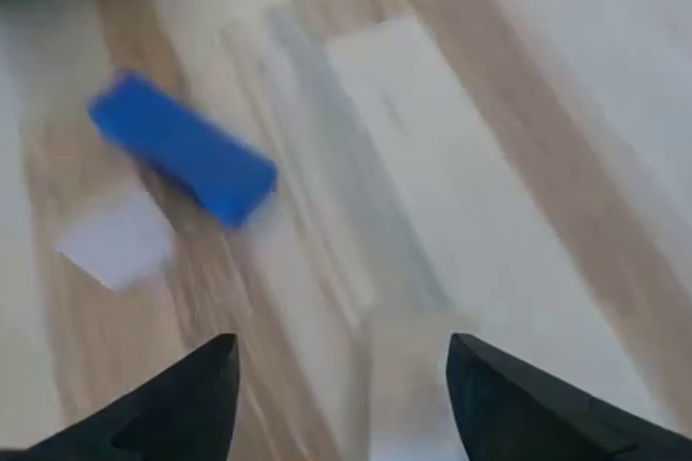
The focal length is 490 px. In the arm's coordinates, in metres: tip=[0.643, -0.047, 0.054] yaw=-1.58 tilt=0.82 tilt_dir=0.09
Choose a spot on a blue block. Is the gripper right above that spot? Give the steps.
Blue block: at (182, 147)
Going straight down, the gripper lands at: (343, 407)
Offset right in the image ≈ -0.060 m
Offset up in the image ≈ 0.096 m
Image right, in the arm's axes = (cos(yaw), sin(yaw)) = (cos(-1.58), sin(-1.58)) = (-0.009, -1.000)
Image up, in the arm's axes = (-sin(yaw), cos(yaw)) = (1.000, -0.009)
Move = offset right × image right + offset up × image up = -0.060 × (-0.009, -1.000) + 0.096 × (1.000, -0.009) = (0.097, 0.059) m
Target = tip + move = (0.643, -0.047) + (0.097, 0.059) = (0.740, 0.012) m
Distance to move = √(0.097² + 0.059²) = 0.114 m
Lined up (within 0.02 m)? 0.114 ≥ 0.02, so no
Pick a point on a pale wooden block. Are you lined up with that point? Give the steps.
Pale wooden block: at (415, 421)
Going straight down, the gripper lands at: (343, 407)
Offset right in the image ≈ 0.023 m
Offset up in the image ≈ -0.005 m
Image right, in the arm's axes = (cos(yaw), sin(yaw)) = (cos(-1.58), sin(-1.58)) = (-0.009, -1.000)
Image up, in the arm's axes = (-sin(yaw), cos(yaw)) = (1.000, -0.009)
Move = offset right × image right + offset up × image up = 0.023 × (-0.009, -1.000) + (-0.005) × (1.000, -0.009) = (-0.005, -0.023) m
Target = tip + move = (0.643, -0.047) + (-0.005, -0.023) = (0.638, -0.070) m
Distance to move = √((-0.005)² + (-0.023)²) = 0.024 m
Lined up (within 0.02 m)? 0.024 ≥ 0.02, so no
